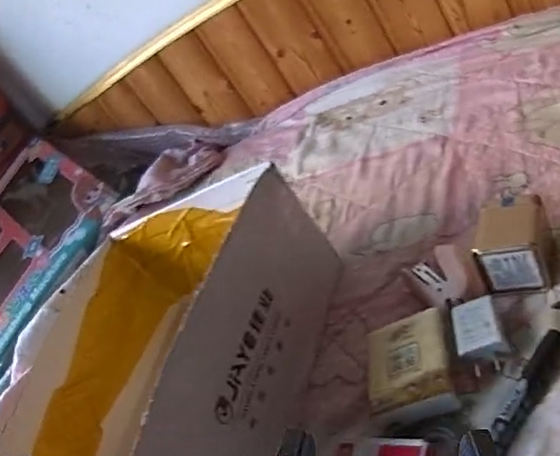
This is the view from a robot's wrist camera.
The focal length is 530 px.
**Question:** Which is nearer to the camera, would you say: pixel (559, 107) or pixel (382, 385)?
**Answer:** pixel (382, 385)

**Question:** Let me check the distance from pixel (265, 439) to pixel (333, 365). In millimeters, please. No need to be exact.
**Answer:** ~83 millimetres

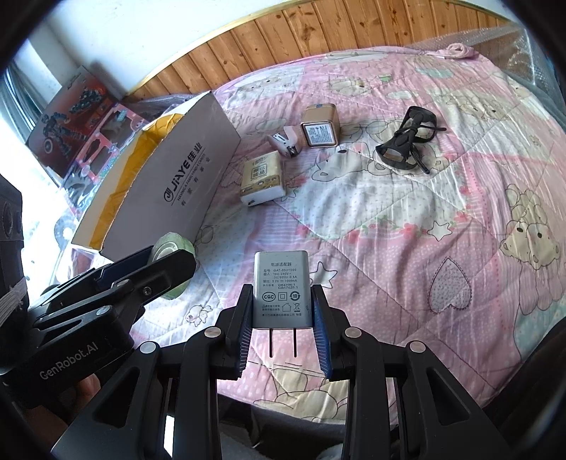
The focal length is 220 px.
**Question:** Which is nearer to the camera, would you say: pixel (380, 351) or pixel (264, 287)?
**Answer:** pixel (380, 351)

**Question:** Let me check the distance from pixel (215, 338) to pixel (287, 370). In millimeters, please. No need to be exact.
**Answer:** ~130 millimetres

